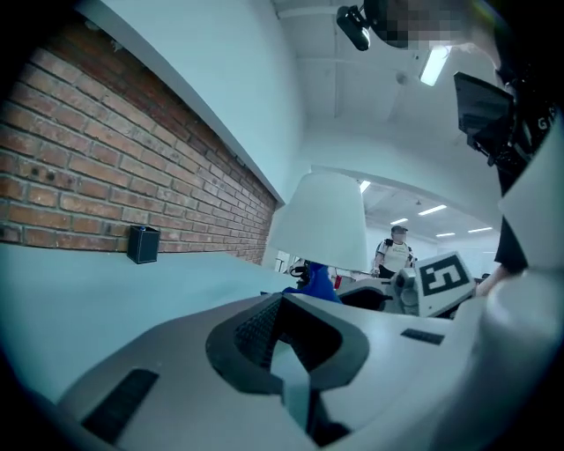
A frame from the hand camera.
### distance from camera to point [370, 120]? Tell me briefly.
The camera's distance to point [370, 120] comes out to 66.5 inches.

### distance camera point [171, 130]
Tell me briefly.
The range from the camera to point [171, 130] is 16.1 inches.

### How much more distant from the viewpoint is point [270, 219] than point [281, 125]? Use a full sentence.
Along the depth axis, point [270, 219] lies beyond point [281, 125] by 26.6 inches.

